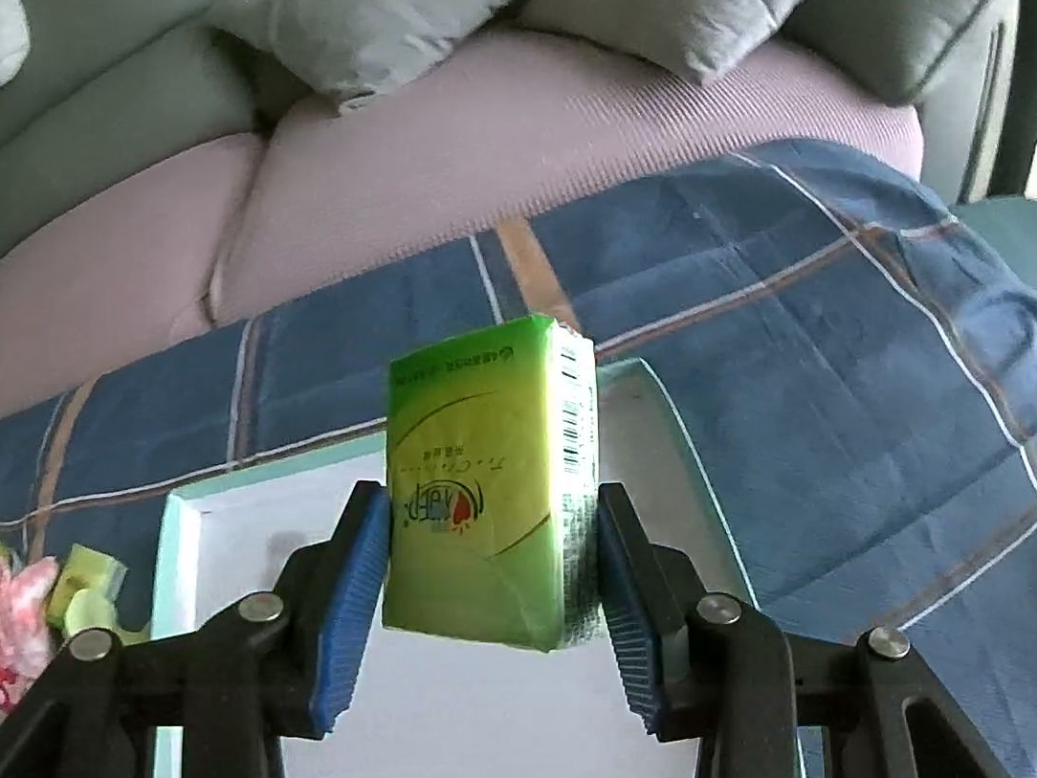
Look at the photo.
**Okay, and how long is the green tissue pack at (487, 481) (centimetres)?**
About 6.3 centimetres.

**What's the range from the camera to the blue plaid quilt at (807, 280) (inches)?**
About 12.7 inches.

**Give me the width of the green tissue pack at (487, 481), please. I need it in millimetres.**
About 43 millimetres.

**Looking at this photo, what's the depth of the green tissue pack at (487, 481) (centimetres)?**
About 10.9 centimetres.

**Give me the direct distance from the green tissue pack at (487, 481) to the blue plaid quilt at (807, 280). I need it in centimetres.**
About 30.0 centimetres.

